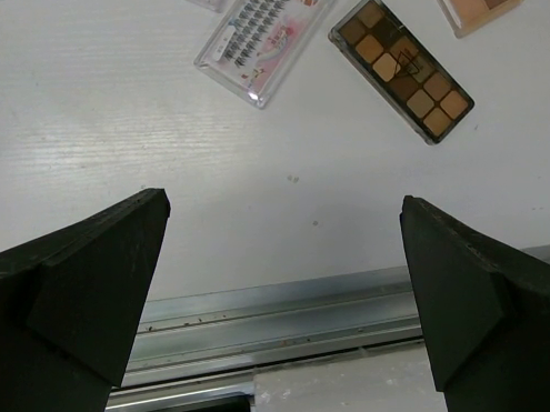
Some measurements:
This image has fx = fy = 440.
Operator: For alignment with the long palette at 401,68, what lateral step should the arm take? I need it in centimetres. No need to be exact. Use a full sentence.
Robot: The lateral offset of the long palette at 401,68 from the gripper fingertips is 9 cm to the right.
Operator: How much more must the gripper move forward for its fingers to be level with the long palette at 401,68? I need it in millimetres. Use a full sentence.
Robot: Ignoring sideways offset, the long palette at 401,68 is ahead of the fingertips along the gripper's axis by 206 mm.
